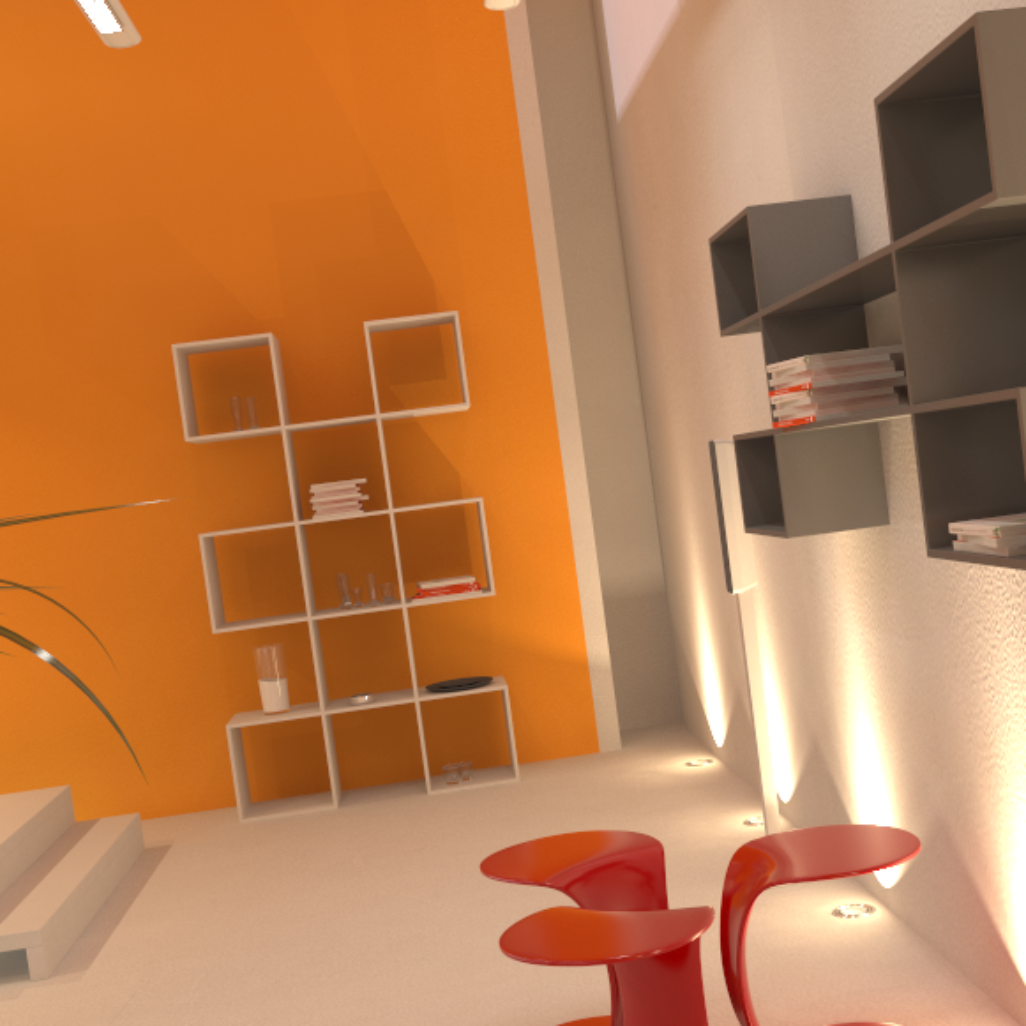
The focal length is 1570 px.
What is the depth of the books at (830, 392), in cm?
349.7
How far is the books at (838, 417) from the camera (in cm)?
349.6
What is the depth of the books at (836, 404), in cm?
350.8
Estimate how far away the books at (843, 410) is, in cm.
349.9
